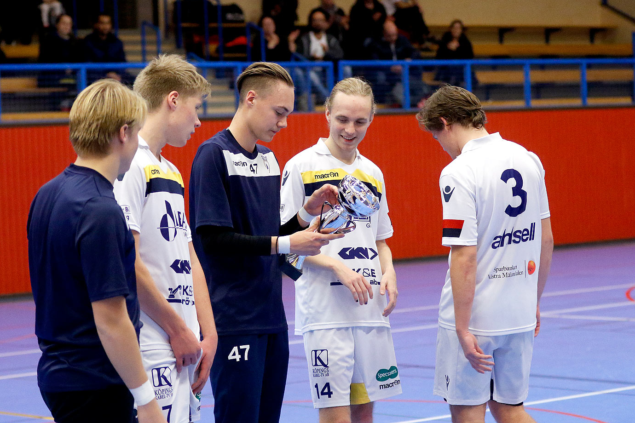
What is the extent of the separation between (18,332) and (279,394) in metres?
7.02

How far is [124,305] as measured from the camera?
8.68ft

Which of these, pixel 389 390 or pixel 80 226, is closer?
pixel 80 226

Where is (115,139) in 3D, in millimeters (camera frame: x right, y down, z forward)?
(-643, -229, 2743)

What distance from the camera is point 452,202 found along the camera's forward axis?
399cm

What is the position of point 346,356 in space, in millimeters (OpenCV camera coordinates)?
(142, 716, 4262)

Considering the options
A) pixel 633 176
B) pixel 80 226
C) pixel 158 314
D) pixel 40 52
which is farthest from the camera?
pixel 633 176

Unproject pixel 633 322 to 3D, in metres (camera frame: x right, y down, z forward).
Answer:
(3.44, 1.21, 9.41)

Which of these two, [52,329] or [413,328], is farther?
[413,328]

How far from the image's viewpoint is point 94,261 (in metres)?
2.59

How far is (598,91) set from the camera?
17917 millimetres

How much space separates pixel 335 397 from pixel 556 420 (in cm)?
218

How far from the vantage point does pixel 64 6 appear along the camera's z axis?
686 inches

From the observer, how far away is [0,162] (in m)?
12.4

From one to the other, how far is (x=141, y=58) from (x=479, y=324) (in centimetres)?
1341

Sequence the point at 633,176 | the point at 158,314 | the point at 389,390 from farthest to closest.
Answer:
the point at 633,176 > the point at 389,390 > the point at 158,314

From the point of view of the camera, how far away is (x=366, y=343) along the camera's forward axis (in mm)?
4341

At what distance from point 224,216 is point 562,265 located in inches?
479

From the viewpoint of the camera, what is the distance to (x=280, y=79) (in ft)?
12.7

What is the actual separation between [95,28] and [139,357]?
1235 centimetres

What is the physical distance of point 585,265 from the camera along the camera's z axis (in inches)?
581

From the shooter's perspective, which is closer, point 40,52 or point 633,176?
point 40,52

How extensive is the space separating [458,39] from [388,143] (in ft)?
10.9
